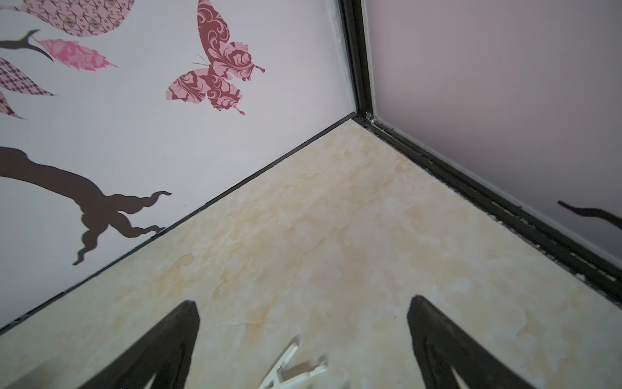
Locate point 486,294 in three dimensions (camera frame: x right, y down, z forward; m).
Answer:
(0.195, 0.105, 0.233)

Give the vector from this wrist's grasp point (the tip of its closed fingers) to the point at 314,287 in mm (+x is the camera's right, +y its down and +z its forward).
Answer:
(13, 75, 207)

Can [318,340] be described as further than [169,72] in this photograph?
No

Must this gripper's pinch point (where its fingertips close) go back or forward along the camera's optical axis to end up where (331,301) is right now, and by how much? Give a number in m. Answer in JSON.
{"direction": "forward", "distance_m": 0.187}

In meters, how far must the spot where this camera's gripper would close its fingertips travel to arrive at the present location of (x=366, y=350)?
0.195

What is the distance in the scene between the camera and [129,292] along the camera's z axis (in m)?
0.422

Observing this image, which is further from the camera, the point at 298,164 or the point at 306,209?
the point at 298,164

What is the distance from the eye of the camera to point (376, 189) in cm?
37.3

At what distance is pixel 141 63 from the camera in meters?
0.368

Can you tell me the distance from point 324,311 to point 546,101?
33.7 cm

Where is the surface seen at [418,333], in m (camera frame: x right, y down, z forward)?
(0.049, 0.058, 0.094)

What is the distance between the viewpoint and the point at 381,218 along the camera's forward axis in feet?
1.098

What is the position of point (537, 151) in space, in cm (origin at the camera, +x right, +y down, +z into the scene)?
(28.9, -4.4, 27.0)

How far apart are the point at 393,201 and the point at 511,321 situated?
179 mm

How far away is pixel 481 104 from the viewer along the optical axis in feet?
0.995

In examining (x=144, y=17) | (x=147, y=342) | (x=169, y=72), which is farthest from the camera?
(x=169, y=72)

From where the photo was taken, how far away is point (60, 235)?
0.446 metres

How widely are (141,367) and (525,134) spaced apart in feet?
1.323

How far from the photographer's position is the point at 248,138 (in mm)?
501

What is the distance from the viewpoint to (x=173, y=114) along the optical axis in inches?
16.63

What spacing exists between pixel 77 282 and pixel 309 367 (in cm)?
59.6

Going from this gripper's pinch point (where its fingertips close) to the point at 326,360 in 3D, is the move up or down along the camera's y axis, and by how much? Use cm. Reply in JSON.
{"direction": "down", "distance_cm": 12.8}

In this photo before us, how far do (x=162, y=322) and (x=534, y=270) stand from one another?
0.336 metres

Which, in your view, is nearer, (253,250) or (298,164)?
(253,250)

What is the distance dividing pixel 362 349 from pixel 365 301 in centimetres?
4.8

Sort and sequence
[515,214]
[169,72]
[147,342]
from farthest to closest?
[169,72] → [515,214] → [147,342]

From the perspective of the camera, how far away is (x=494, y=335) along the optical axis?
21.2 cm
